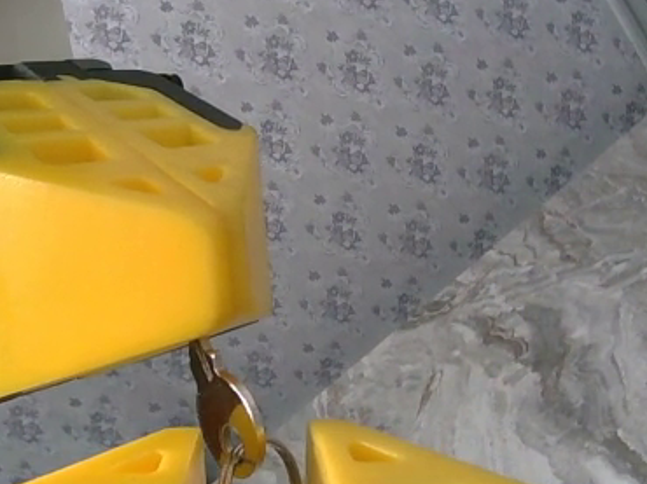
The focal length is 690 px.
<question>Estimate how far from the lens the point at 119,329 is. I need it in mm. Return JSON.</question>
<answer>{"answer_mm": 84}</answer>
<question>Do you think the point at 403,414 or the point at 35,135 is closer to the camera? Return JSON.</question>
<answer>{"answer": "point at 35,135"}</answer>
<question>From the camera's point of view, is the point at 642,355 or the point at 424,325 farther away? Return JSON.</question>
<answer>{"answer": "point at 424,325"}</answer>
